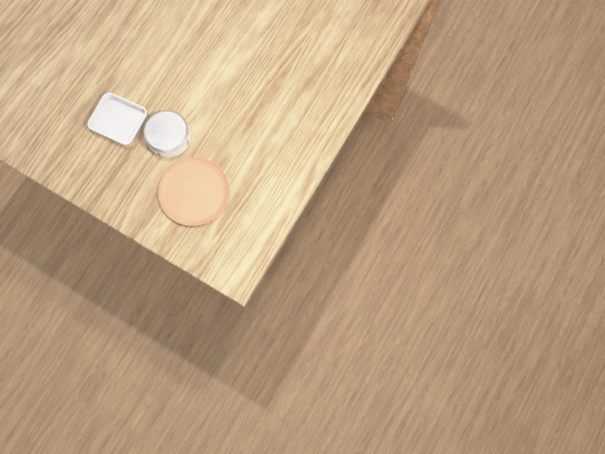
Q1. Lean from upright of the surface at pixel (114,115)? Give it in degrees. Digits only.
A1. 90

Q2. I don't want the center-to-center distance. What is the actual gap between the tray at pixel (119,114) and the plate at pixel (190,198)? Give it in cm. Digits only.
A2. 9

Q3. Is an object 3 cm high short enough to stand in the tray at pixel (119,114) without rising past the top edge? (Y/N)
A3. N

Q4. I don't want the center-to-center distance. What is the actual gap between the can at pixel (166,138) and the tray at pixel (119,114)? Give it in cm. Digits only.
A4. 1

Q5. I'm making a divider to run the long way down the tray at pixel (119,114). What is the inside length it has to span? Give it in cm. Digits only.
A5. 9

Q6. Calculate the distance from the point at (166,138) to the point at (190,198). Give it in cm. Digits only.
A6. 12

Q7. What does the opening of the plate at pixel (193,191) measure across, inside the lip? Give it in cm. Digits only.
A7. 13

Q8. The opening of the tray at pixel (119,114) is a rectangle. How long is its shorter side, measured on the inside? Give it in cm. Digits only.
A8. 8

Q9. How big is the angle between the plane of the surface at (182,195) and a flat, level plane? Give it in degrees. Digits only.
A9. 0

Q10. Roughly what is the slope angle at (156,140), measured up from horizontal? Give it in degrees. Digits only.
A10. 0

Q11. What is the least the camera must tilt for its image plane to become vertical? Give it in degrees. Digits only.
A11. 78

